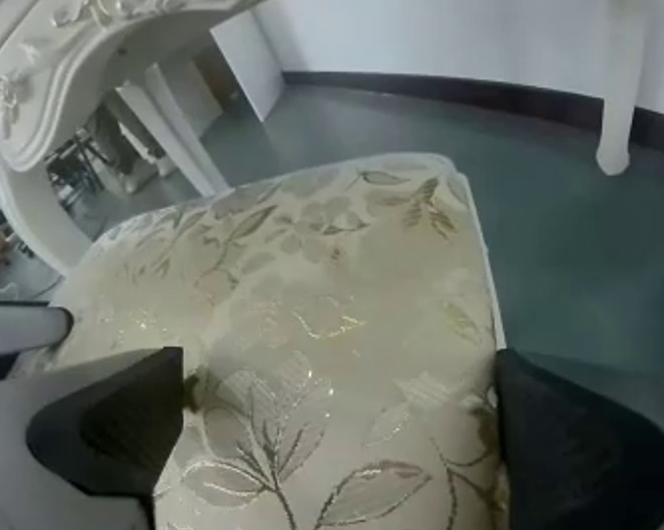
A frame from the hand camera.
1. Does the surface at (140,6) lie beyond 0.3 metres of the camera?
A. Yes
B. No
B
